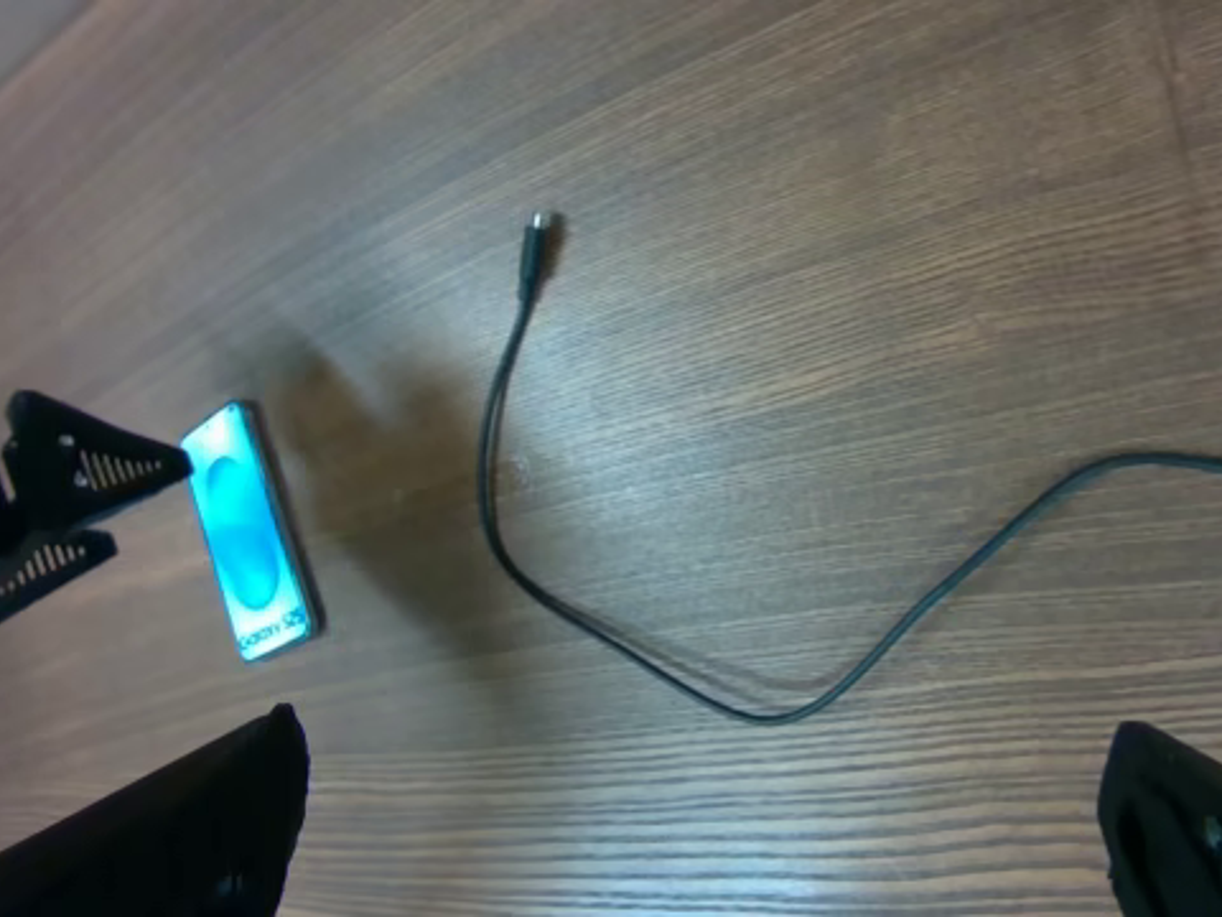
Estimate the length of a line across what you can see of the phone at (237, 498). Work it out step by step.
Physical size ≈ 14.2 cm
Edges: (213, 416), (283, 648)
Size in pixels = √((283 - 213)² + (648 - 416)²) = 242 px
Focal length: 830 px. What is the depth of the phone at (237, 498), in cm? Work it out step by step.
Distance = focal length · physical size / size in pixels = 830 · 14.2 / 242 = 48.7 cm
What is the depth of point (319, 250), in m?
0.450
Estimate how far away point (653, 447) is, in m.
0.363
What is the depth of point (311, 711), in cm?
46.8
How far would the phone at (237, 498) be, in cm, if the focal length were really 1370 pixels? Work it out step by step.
Distance = focal length · physical size / size in pixels = 1370 · 14.2 / 242 = 80.4 cm
